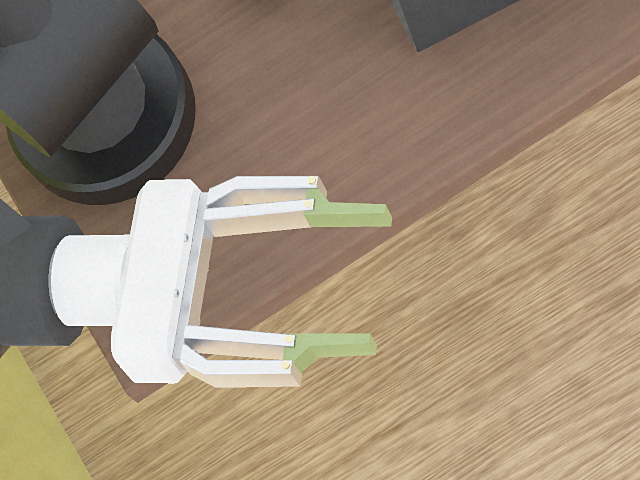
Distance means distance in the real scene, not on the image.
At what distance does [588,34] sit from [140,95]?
301mm

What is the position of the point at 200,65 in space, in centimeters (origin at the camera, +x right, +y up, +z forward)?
(-8.3, 12.1, 130.2)

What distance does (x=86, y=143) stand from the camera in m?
1.244

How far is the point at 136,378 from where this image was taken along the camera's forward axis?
1.036m

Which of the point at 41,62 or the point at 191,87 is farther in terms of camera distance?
the point at 191,87

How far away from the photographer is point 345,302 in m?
1.969

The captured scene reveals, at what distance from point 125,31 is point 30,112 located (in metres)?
0.078

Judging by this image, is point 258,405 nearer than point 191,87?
No

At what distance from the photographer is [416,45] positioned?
1.262 m

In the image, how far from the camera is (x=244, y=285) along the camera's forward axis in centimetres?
124.6

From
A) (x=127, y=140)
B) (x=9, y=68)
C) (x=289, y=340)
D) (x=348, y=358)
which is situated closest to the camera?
(x=289, y=340)

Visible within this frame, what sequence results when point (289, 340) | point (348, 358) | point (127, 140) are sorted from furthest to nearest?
point (348, 358)
point (127, 140)
point (289, 340)

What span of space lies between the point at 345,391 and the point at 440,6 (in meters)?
0.778

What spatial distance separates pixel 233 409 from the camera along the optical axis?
1.957 metres

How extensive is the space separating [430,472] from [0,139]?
2.414 feet

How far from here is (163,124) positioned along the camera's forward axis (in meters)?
1.255

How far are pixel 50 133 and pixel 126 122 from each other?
3.87 inches

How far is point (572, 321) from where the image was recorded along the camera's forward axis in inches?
75.41

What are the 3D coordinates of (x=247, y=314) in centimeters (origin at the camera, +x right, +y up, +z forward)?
(-4.8, -4.9, 124.1)

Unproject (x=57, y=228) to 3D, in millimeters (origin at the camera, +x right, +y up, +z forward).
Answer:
(-148, 6, 1063)

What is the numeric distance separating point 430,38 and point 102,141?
0.229 m

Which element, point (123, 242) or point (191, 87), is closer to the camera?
point (123, 242)

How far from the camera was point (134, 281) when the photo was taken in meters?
1.031
